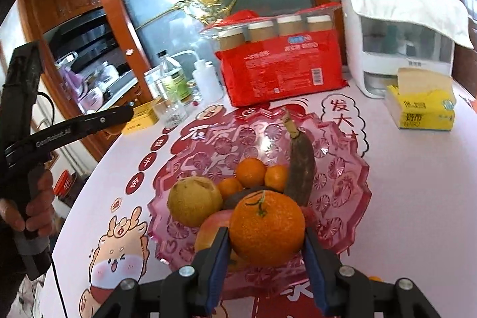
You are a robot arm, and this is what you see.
If the gripper traveled in a straight line from the camera to each object, which trip would be shorter, the orange located at x=266, y=222 or the apple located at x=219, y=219? Format: JSON
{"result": "the orange"}
Switching sharp focus from the apple to the orange located at x=266, y=222, should the focus distance move nearer or farther? Format: JSON
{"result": "nearer"}
To set a sponge in the same half of the image as the yellow tissue box located at x=426, y=105, should the robot put it in the left or right half? Format: JSON
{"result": "right"}
